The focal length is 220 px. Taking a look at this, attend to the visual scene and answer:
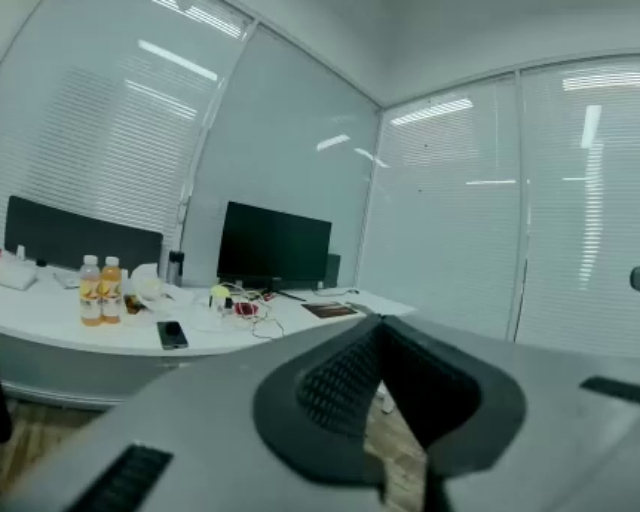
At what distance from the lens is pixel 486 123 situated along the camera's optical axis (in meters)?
1.009

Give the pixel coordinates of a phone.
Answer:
(172, 336)

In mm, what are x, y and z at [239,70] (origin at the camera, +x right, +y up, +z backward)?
(-541, 1055, -1058)

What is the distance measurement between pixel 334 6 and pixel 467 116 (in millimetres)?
1554

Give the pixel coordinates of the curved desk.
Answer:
[46, 327]

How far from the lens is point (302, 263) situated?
1.341m

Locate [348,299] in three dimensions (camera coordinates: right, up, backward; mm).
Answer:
(177, -284, -1479)

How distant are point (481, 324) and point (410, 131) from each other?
1489 millimetres

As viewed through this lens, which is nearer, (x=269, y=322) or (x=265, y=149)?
(x=269, y=322)

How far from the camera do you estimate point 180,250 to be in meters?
1.130

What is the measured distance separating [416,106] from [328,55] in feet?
2.750

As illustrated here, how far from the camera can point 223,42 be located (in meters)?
0.951

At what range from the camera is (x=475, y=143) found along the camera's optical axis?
1.076 metres

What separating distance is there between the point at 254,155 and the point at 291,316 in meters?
0.914

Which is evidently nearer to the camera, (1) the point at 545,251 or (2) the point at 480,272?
(1) the point at 545,251

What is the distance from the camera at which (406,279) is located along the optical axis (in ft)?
4.862

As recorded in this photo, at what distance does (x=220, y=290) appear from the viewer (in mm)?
1052

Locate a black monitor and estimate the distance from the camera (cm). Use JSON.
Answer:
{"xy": [273, 247], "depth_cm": 123.7}

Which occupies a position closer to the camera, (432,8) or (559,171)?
(559,171)

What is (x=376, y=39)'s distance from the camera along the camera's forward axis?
5.017ft
